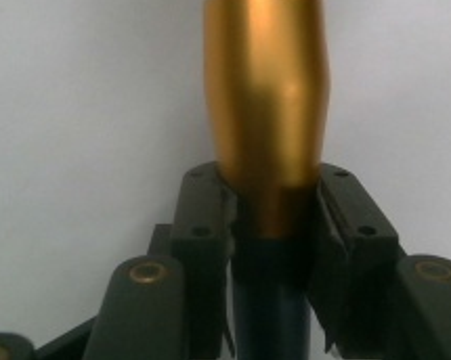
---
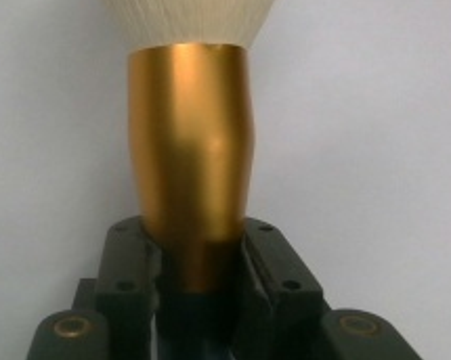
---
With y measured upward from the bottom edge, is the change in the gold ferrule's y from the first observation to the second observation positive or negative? negative
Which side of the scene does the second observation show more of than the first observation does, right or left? right
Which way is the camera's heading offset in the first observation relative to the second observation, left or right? left
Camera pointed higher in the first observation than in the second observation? no
